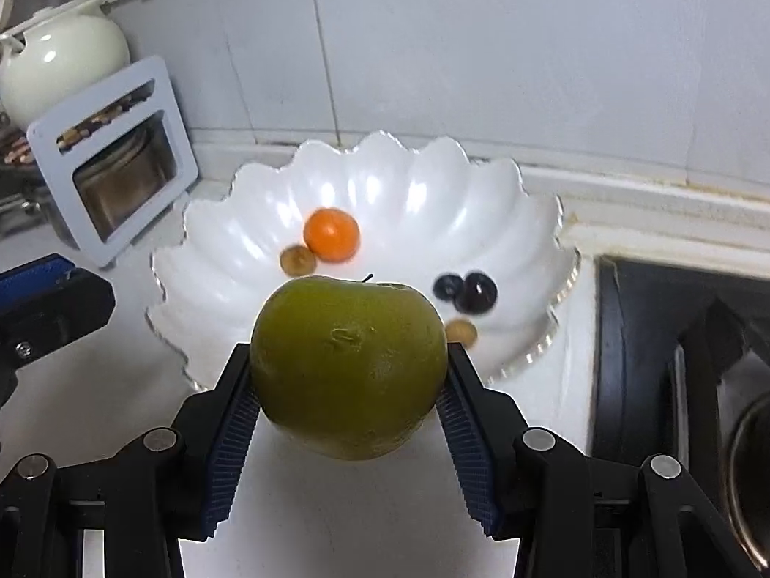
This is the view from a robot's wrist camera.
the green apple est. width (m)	0.046
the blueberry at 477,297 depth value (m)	0.286
